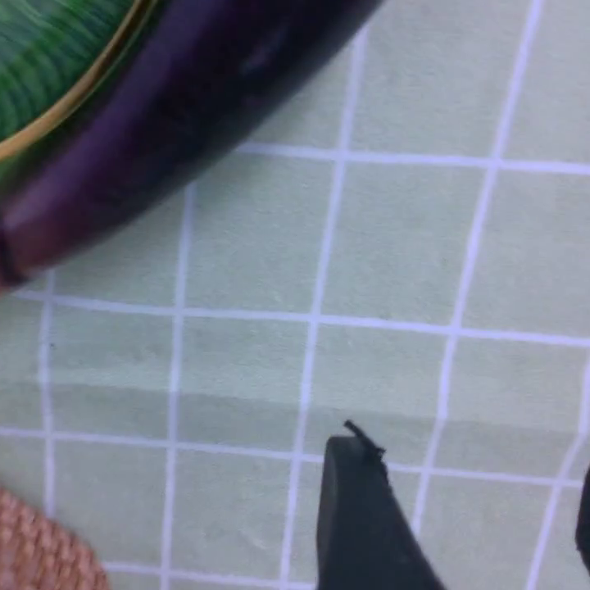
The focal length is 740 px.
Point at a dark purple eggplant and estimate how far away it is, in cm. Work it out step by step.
Position in the image: (152, 123)
Edges: (96, 98), (177, 188)
Span in pixels = sqrt((177 - 96)^2 + (188 - 98)^2) = 121 px
True span ≈ 2.9 cm
Depth = focal length * true span / span in pixels = 740 * 2.9 / 121 = 17.7 cm
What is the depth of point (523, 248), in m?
0.211
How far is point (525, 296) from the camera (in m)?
0.215
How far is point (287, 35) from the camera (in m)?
0.162
